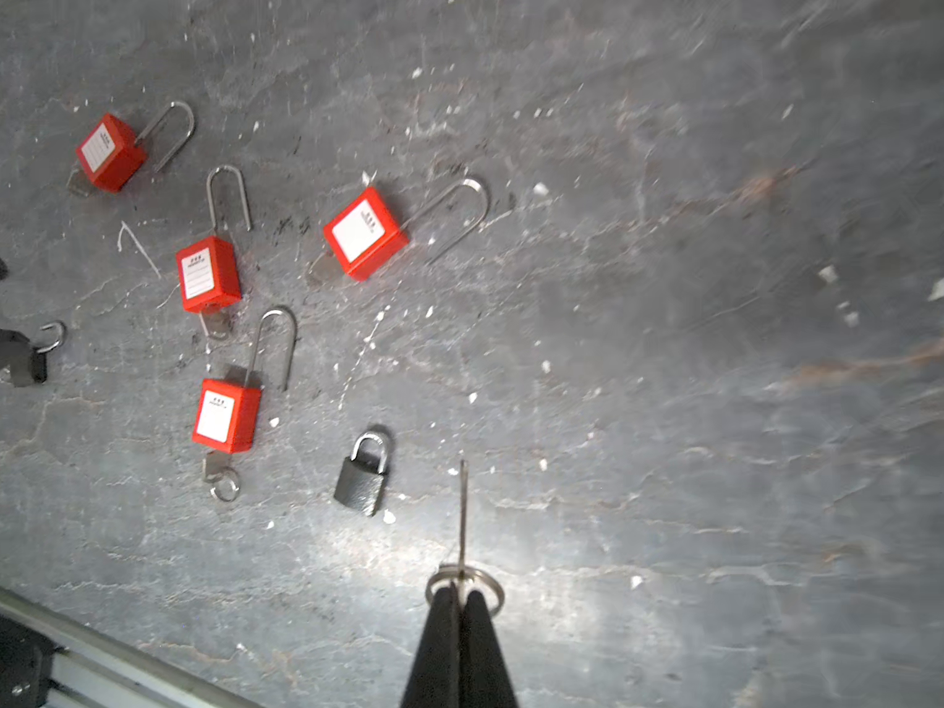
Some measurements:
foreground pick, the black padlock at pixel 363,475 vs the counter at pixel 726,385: The counter.
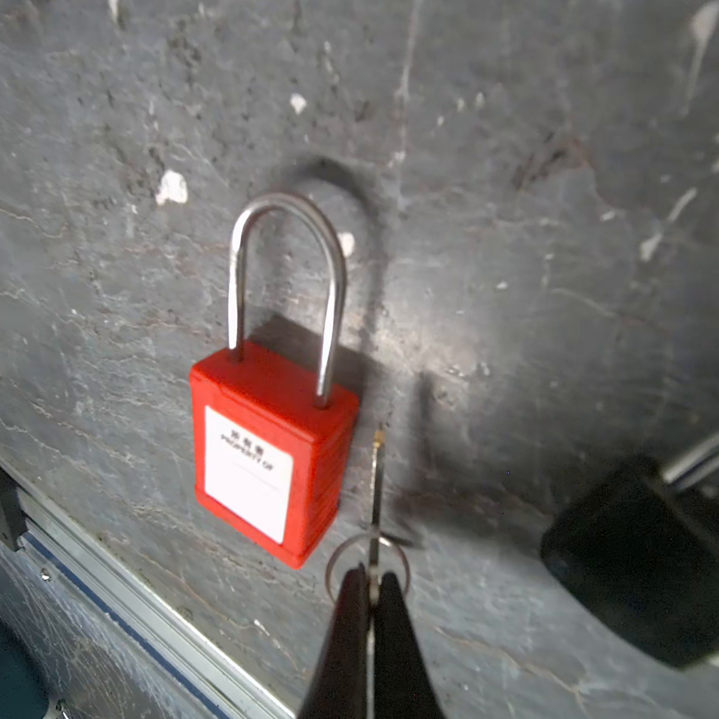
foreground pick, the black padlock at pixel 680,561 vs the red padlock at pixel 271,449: The black padlock.
